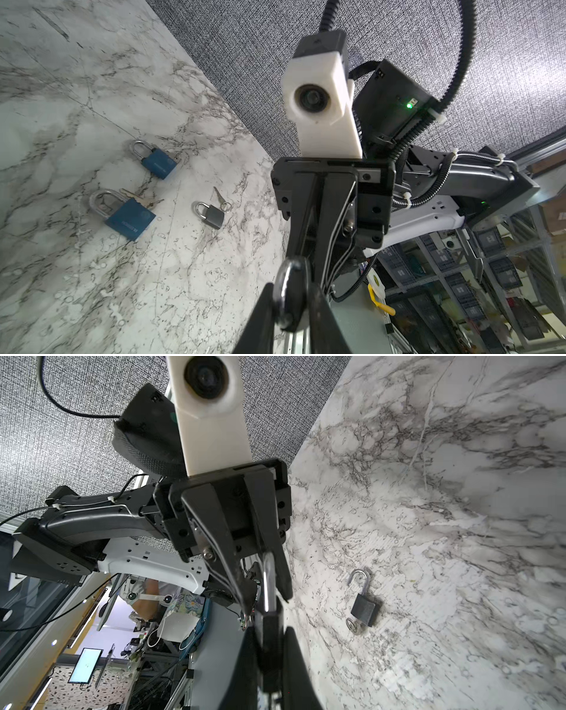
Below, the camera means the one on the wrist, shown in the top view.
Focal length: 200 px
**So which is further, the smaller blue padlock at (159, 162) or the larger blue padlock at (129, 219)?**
The smaller blue padlock sits farther back.

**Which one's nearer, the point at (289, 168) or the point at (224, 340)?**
The closer one is the point at (289, 168).

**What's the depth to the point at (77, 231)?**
The camera is 19.8 cm from the point at (77, 231).

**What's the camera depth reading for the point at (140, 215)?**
Looks like 23.6 cm.

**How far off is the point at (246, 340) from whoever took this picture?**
The depth is 6.1 cm.

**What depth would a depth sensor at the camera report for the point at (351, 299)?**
Close to 60.2 cm.

